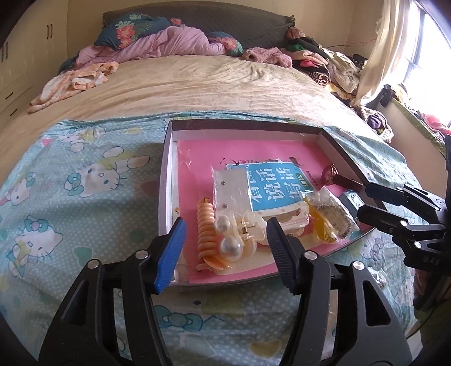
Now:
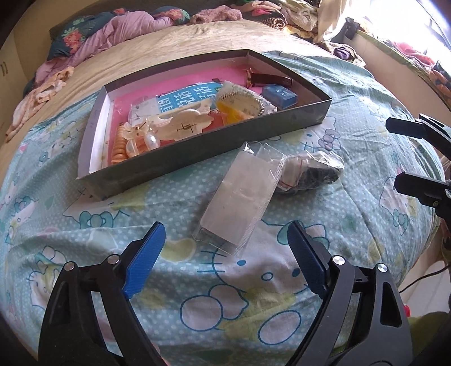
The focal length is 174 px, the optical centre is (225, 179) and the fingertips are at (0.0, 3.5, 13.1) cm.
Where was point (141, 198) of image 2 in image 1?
[237, 304]
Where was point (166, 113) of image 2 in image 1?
[267, 211]
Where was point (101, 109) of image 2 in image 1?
[168, 156]
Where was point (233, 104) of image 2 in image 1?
[326, 216]
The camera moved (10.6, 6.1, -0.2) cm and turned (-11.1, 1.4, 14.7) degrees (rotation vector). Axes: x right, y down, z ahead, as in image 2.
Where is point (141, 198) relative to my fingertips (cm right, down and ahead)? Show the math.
Same point in image 1: (237, 304)
Lens distortion: too large to triangulate
Depth ≈ 14.2 cm
Right of the camera ≈ -7.5 cm
Down from the camera ≈ 1.7 cm
Offset = (right, down, depth) − fingertips = (-7.5, 1.7, 14.2) − (0.0, 3.5, 13.1) = (-7.5, -1.8, 1.1) cm
Between the fingers? no
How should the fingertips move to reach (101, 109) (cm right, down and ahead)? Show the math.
Same point in image 1: (168, 156)
Lens distortion: too large to triangulate
Depth ≈ 20.5 cm
Right of the camera ≈ -19.3 cm
Down from the camera ≈ -10.9 cm
Offset = (right, down, depth) − fingertips = (-19.3, -10.9, 20.5) − (0.0, 3.5, 13.1) = (-19.3, -14.4, 7.4) cm
Between the fingers? no
